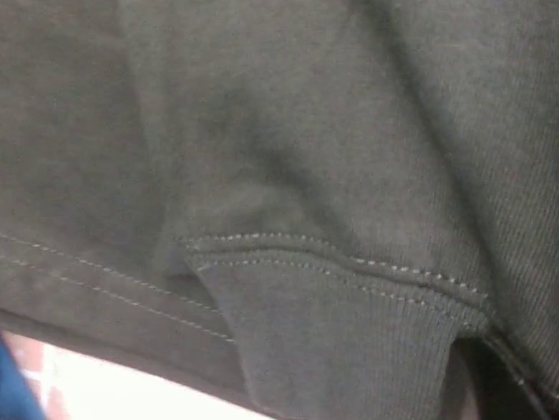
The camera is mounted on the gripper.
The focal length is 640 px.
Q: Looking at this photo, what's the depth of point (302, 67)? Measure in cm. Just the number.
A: 14
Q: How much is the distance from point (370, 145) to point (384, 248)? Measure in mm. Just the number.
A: 22
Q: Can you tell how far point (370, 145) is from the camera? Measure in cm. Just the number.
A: 13
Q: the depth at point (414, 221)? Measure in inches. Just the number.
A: 5
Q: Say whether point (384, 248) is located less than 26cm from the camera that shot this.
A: yes
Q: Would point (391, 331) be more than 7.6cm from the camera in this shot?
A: yes
